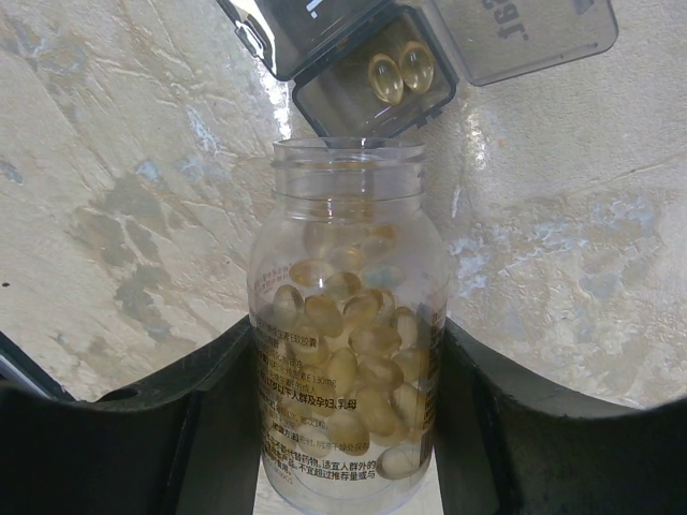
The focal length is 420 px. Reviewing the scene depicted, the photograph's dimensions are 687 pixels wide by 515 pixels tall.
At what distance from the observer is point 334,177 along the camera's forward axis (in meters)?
0.087

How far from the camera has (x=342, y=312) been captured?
91mm

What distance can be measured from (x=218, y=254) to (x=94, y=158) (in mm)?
56

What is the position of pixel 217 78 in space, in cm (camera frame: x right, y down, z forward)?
(-4.3, -5.9, 13.3)

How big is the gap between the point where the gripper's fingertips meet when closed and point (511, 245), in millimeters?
68

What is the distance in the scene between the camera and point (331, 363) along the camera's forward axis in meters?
0.093

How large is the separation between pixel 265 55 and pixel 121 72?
0.058 metres

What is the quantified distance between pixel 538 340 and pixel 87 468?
0.596 feet

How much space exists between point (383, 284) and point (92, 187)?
0.128 metres

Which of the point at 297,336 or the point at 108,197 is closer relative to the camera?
the point at 297,336

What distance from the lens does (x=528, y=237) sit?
159 mm

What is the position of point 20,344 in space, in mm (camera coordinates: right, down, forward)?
(-169, 41, 213)

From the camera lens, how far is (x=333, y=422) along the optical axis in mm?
96

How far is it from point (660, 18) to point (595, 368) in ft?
0.478

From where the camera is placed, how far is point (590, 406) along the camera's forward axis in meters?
0.066

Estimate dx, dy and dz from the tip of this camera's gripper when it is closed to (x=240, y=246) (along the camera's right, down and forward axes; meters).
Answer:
(-0.043, -0.025, 0.020)

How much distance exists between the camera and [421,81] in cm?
10.9

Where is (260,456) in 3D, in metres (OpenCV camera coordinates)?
(-0.027, 0.056, 0.121)

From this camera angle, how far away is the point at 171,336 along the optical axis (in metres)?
0.202

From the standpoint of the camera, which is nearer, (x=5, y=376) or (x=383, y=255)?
(x=383, y=255)

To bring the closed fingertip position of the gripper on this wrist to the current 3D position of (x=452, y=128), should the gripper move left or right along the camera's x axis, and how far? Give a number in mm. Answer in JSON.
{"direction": "right", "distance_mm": 34}

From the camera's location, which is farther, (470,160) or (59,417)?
(470,160)

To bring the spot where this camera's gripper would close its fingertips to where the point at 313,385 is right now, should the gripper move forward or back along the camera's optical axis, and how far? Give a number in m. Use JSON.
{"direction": "back", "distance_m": 0.055}

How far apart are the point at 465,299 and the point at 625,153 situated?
7.8 cm

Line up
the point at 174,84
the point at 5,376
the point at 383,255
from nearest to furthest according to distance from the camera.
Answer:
1. the point at 383,255
2. the point at 174,84
3. the point at 5,376

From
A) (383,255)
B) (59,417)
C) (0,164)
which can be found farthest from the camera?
(0,164)

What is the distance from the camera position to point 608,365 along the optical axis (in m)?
0.196
